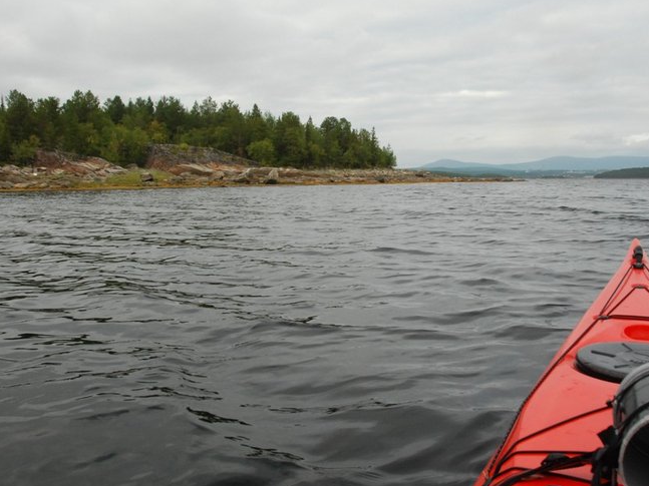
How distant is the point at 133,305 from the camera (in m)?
7.61

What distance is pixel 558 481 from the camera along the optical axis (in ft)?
7.12

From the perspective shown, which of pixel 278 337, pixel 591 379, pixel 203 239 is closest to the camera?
pixel 591 379

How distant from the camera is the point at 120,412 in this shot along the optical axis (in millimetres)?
4279

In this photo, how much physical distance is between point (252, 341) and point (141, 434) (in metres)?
2.21

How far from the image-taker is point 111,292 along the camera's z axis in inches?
331

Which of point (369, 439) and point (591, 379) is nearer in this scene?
point (591, 379)

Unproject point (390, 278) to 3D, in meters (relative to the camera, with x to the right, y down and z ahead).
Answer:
(1.20, 0.64, 9.41)

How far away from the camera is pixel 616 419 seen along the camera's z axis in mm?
1960

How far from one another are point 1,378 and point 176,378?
5.36 ft

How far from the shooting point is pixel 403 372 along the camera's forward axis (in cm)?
513

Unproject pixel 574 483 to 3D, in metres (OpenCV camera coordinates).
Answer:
(1.03, 0.99, 2.13)

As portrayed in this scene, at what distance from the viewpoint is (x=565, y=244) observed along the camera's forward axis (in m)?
13.5

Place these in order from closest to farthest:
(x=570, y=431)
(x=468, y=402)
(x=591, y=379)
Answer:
1. (x=570, y=431)
2. (x=591, y=379)
3. (x=468, y=402)

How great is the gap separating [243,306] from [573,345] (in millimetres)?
4924

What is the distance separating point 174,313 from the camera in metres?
7.20

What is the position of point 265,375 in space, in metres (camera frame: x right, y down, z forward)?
(-0.59, 1.31, 5.09)

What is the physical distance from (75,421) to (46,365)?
1.39 m

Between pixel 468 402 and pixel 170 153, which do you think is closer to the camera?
pixel 468 402

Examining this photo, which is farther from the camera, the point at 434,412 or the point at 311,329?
the point at 311,329

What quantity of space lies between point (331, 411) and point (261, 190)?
47.3m

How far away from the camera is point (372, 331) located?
6.41 meters

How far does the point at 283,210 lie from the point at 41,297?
59.8ft
